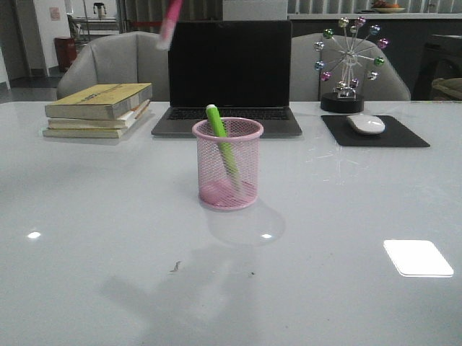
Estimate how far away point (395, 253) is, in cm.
37.4
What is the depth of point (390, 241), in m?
0.39
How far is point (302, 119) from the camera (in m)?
0.83
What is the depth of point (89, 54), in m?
1.21
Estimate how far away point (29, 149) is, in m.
0.67
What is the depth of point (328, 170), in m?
0.57
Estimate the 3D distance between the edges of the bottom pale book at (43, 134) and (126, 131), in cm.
16.7
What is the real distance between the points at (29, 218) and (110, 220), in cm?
10.2
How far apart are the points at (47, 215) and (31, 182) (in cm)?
11.4
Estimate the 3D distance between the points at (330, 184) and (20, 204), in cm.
43.1
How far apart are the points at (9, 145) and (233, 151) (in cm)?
50.8
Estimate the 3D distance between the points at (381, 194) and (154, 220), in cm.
31.1
